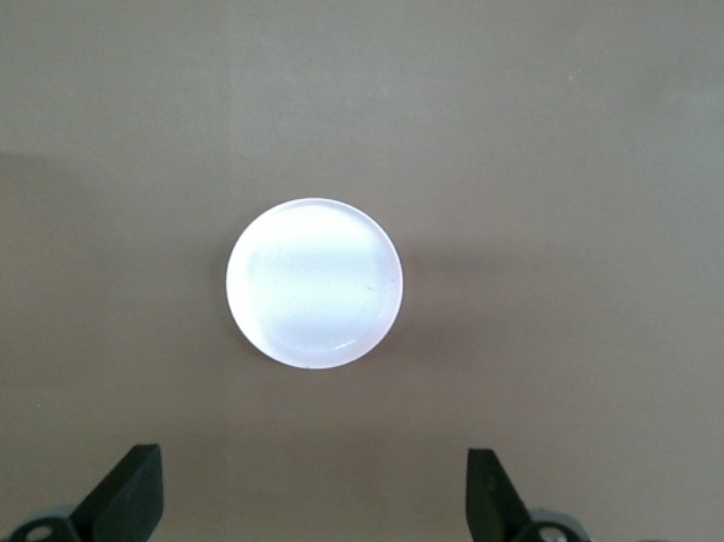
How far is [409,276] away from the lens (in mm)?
571

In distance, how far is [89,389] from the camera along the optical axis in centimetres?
57.9

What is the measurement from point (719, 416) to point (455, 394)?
0.323m

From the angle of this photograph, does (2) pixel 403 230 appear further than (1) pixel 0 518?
No

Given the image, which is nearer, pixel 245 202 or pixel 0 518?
pixel 245 202

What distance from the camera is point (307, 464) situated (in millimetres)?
610

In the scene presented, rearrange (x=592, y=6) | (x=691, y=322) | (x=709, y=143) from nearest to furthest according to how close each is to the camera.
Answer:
(x=592, y=6)
(x=709, y=143)
(x=691, y=322)

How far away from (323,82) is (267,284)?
218mm

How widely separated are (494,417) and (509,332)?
0.342 ft

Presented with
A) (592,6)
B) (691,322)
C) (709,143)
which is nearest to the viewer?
(592,6)

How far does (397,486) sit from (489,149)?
15.81 inches

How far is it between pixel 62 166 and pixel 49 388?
24.9 centimetres

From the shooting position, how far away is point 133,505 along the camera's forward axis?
0.130 m

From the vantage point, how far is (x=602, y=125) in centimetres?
54.8

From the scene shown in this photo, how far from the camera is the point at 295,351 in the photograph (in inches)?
22.56

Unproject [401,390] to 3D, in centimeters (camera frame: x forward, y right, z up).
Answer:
(59.7, 4.5, -13.7)

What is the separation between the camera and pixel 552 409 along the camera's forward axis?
2.005 feet

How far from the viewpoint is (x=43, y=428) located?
1.921ft

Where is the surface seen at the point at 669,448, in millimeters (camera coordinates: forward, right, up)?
(630, 372, -215)

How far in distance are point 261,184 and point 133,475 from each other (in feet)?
1.443

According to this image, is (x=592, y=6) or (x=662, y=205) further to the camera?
(x=662, y=205)

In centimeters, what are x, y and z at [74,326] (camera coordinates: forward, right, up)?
(56.4, -31.5, -6.1)

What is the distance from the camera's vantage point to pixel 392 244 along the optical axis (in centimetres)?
56.2
